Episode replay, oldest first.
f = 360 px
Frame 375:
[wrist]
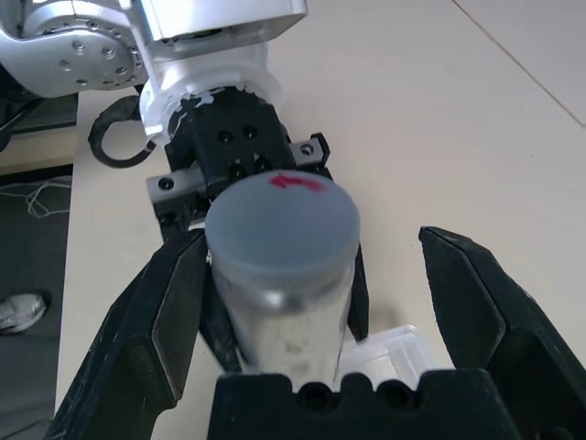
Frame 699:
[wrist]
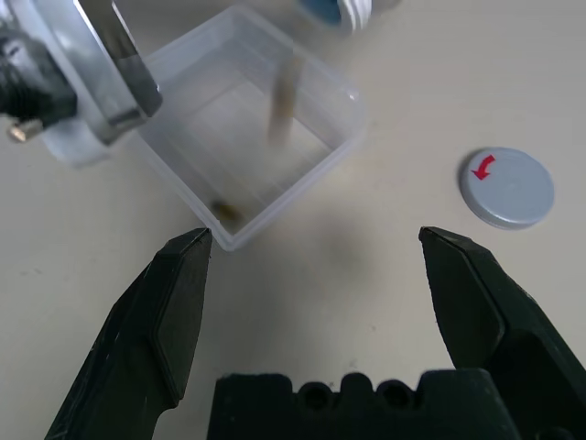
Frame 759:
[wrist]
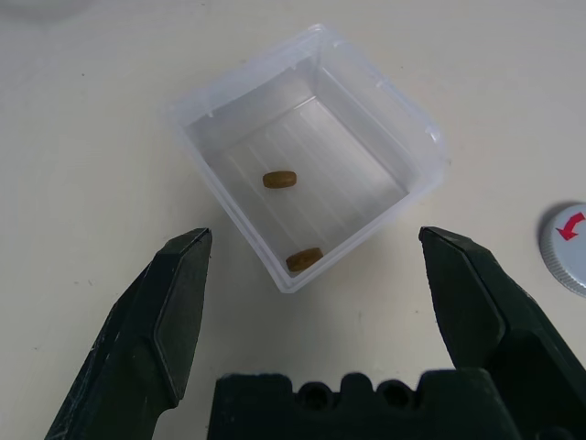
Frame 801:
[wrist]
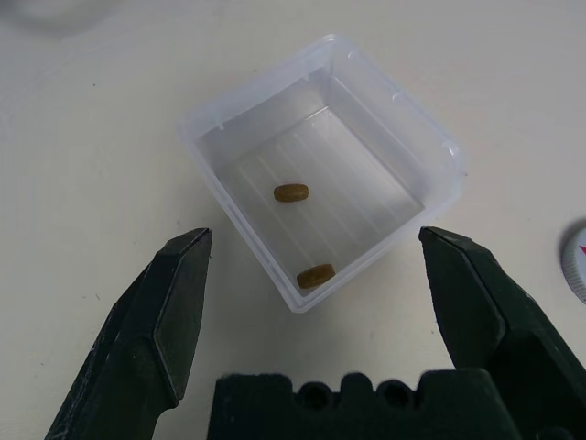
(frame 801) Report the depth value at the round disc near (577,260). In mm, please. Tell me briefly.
147 millimeters or so.

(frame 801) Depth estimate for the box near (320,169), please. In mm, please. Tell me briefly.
Roughly 184 millimeters.

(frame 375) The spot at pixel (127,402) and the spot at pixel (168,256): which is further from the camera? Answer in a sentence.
The more distant is the spot at pixel (168,256).

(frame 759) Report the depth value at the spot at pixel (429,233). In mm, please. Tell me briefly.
Around 117 millimeters.

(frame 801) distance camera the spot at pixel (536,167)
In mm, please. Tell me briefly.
Close to 174 millimeters.

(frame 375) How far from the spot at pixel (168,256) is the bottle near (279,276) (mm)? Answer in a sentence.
The distance is about 33 millimeters.

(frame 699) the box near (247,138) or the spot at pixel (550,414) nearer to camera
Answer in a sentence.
The spot at pixel (550,414) is closer.

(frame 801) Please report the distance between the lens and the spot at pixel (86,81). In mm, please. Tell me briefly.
Roughly 220 millimeters from the viewpoint.

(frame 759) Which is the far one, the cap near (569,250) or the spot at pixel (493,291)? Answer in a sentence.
The more distant is the cap near (569,250).

